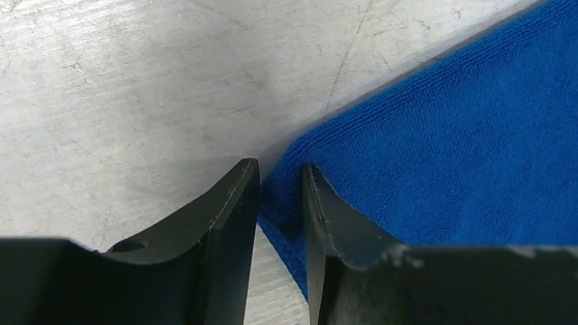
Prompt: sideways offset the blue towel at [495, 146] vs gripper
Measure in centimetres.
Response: That's 9.0 centimetres right.

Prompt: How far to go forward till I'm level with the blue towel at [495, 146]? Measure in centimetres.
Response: Close to 2.0 centimetres.

